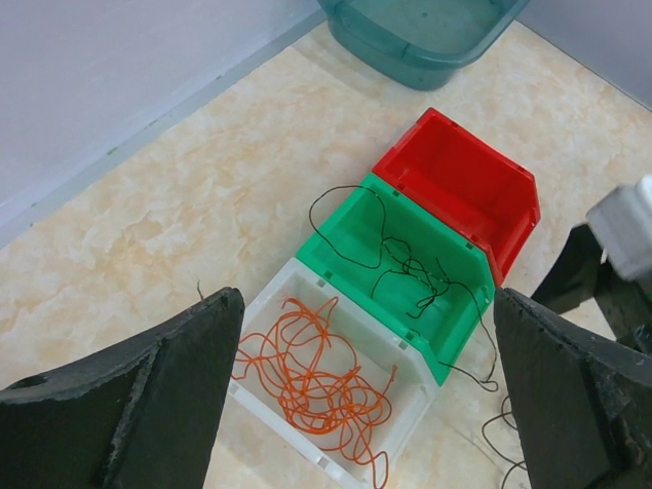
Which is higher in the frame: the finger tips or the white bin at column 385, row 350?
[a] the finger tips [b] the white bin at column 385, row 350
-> [a]
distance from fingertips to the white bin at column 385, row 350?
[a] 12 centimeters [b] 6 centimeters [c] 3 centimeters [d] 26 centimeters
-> [d]
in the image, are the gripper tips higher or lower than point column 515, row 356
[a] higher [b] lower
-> [a]
